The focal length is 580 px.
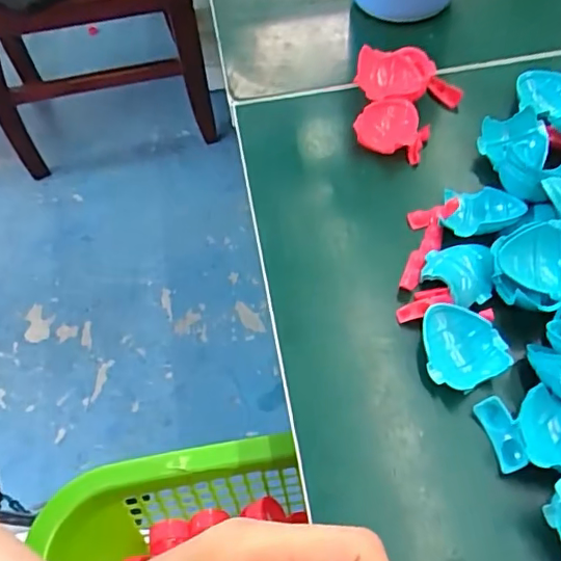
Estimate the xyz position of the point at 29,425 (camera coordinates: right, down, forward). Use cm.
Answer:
(-47.3, 27.3, 109.7)

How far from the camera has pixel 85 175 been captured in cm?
147.2

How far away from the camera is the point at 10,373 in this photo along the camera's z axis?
3.815 ft

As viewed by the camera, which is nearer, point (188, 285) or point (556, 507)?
point (556, 507)

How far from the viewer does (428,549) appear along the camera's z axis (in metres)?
0.24

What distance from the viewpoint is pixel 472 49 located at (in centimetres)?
48.2

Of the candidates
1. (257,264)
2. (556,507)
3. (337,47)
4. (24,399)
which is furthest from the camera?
(257,264)

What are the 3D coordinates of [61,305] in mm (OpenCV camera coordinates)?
(-467, 55, 1247)

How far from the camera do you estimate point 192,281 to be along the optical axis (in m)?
1.27

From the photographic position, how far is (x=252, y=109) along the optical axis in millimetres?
416

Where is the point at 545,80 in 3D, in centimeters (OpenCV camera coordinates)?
(18.0, -13.5, 39.6)

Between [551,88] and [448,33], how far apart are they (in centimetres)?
10.9

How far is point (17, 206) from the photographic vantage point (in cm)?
147.1

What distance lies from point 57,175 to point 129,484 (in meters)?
1.34

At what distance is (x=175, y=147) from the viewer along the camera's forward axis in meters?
1.62

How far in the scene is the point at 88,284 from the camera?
1.28 m

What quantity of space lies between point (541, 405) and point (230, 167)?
1.20 meters

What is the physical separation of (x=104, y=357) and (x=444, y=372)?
3.261 feet

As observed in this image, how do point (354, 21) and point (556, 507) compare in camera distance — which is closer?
point (556, 507)

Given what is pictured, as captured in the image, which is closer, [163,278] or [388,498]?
[388,498]

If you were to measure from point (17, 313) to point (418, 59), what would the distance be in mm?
1102

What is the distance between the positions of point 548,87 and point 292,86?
0.566ft

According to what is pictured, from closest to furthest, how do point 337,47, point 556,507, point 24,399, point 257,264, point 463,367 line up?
point 556,507, point 463,367, point 337,47, point 24,399, point 257,264
